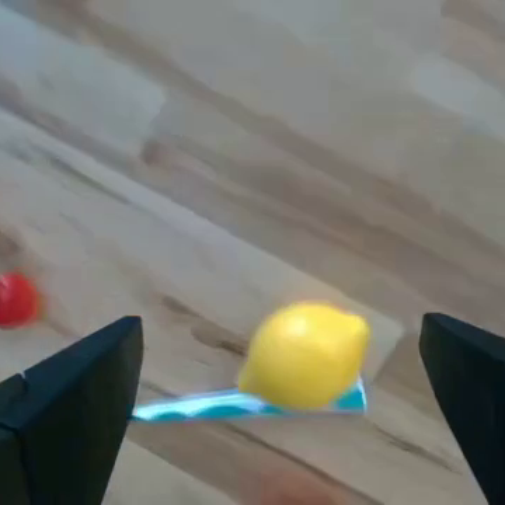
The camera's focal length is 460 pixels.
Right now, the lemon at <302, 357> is 3.0 in from the gripper tips.
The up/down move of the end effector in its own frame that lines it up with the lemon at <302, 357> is 1.9 in down.
